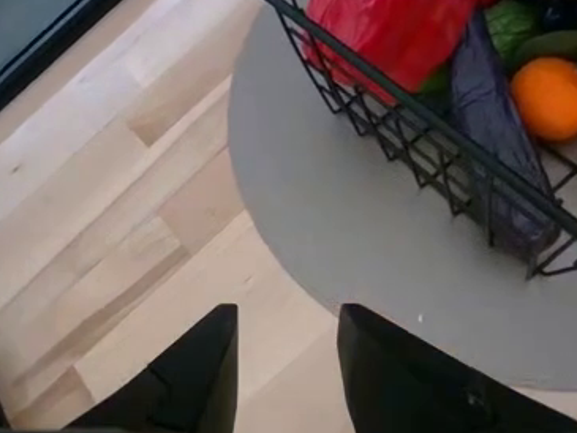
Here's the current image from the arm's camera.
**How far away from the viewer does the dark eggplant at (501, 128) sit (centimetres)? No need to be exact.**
26 centimetres

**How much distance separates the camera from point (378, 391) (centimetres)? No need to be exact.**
8 centimetres

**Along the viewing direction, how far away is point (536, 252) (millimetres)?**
267 millimetres

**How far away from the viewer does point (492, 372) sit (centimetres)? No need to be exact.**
27 centimetres

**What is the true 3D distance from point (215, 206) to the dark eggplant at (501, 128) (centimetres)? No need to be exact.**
18 centimetres

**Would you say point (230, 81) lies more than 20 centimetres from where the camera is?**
yes

